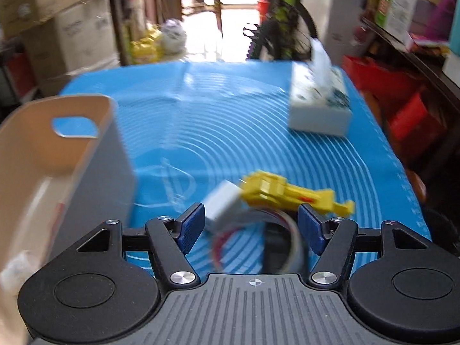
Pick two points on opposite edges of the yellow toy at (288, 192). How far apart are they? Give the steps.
True span ≈ 9.3 cm
Endpoints: (239, 187), (334, 197)
Span in the image = √((334 - 239)² + (197 - 187)²) = 96 px
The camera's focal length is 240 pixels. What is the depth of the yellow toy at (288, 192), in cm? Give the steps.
Distance = focal length × true span / span in the image = 240 × 9.3 / 96 = 23.2 cm
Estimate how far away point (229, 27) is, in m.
2.067
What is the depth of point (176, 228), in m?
0.094
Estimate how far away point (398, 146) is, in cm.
63.7
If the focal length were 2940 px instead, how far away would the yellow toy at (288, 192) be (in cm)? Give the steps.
Distance = focal length × true span / span in the image = 2940 × 9.3 / 96 = 284.8 cm
